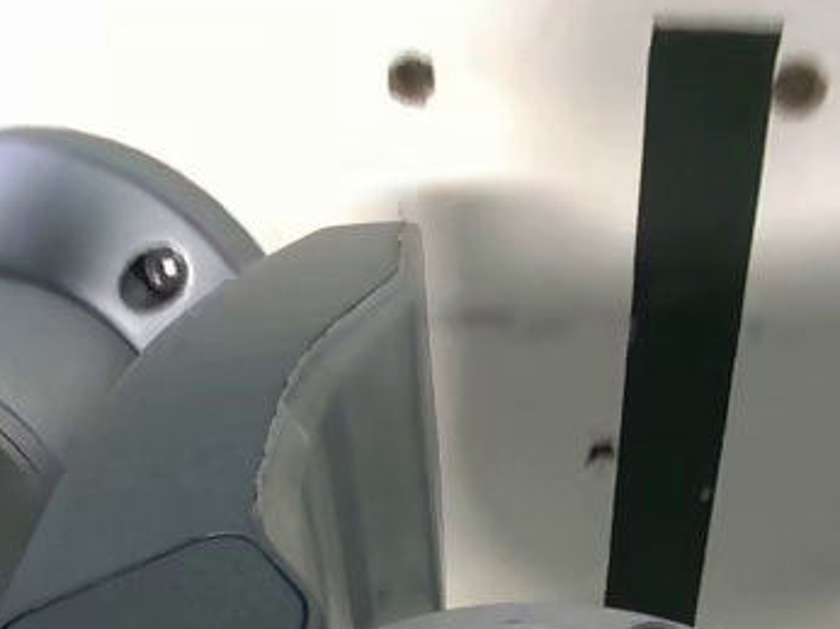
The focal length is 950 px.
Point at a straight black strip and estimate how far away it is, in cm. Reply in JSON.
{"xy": [712, 76], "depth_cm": 15.5}
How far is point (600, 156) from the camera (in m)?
0.166
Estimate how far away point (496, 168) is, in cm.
17.1
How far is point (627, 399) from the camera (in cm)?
18.7
